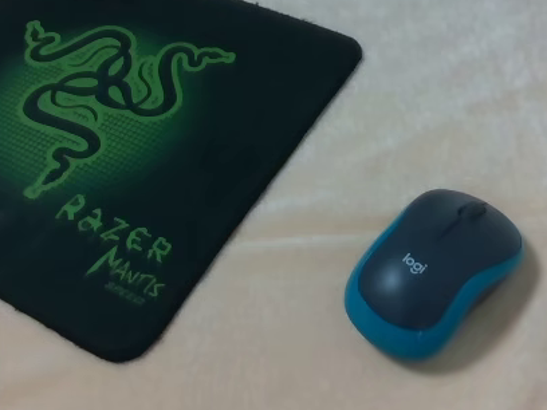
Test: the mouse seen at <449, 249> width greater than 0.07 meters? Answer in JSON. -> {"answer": false}
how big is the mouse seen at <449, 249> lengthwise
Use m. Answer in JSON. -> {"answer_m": 0.090}
